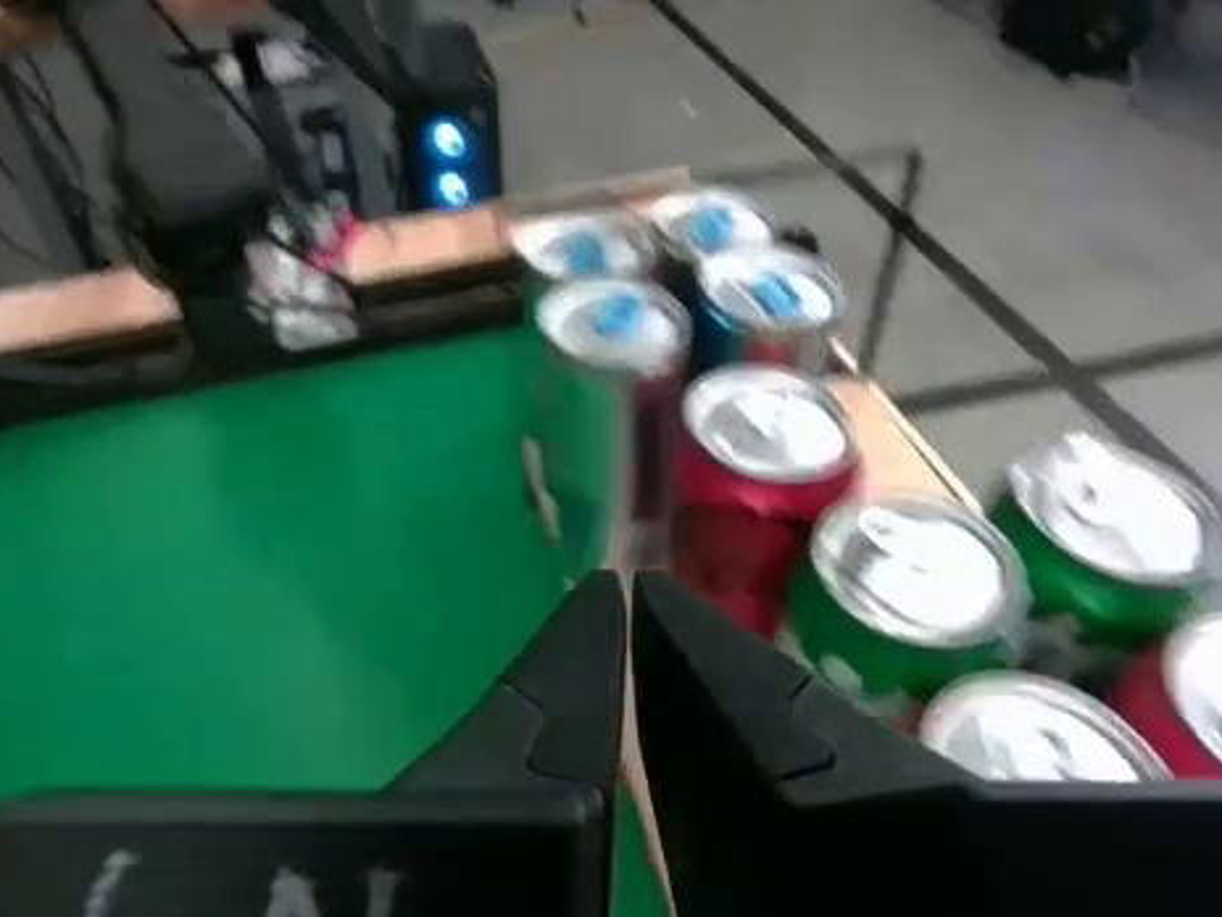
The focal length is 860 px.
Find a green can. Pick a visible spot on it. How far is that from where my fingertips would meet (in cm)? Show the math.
Where the fingertips would meet: pixel (640, 614), depth ≈ 10.9 cm
Green can: pixel (907, 602), depth ≈ 23.0 cm
Ahead = object depth - fingertip depth = 23.0 - 10.9 = 12.1 cm
Right of the fingertips ≈ 8.4 cm
Down from the fingertips ≈ 1.8 cm
Distance = √(ahead² + right² + down²) = √(12.1² + 8.4² + 1.8²) = 14.8 cm
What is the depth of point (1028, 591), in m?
0.23
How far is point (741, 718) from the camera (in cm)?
6.8
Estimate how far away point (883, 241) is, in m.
2.14
